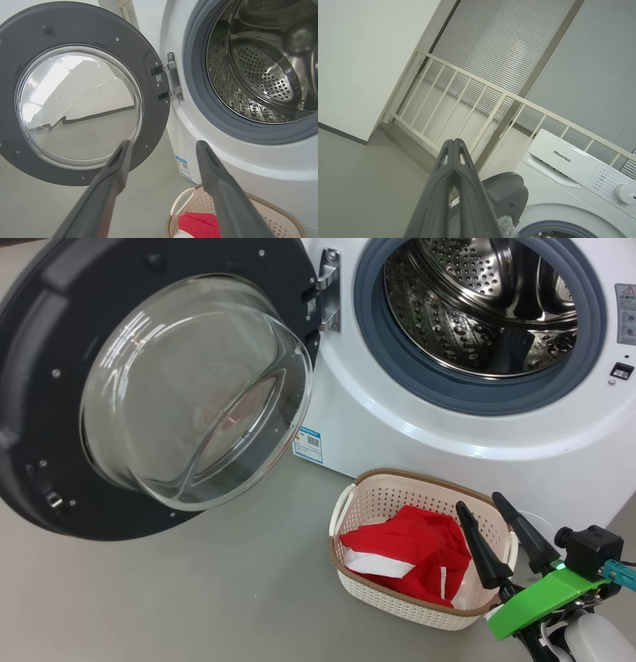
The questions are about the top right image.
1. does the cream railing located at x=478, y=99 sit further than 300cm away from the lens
No.
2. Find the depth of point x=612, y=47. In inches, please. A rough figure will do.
50
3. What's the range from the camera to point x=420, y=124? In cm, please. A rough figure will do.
145
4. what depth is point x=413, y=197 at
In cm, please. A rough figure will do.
95
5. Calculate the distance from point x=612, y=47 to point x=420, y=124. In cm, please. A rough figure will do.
167
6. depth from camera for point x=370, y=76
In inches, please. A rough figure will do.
39
